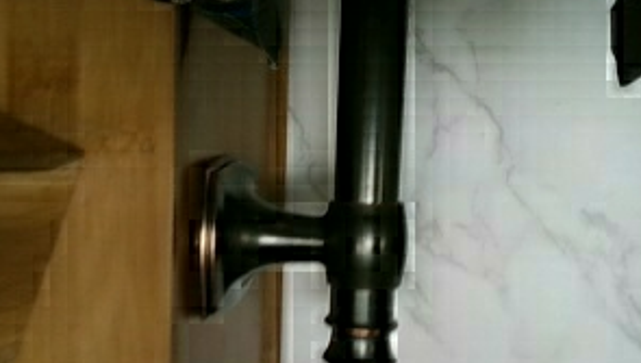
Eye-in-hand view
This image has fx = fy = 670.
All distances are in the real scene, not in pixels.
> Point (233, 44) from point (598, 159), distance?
Around 0.154 metres
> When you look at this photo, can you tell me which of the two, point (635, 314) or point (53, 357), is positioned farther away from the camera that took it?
Point (635, 314)
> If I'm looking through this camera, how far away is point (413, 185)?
Around 0.289 metres
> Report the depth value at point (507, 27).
Around 0.277 metres
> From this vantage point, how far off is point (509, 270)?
Around 0.283 metres
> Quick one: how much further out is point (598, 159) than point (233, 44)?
Around 0.048 metres
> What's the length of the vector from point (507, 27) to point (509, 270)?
Around 0.101 metres
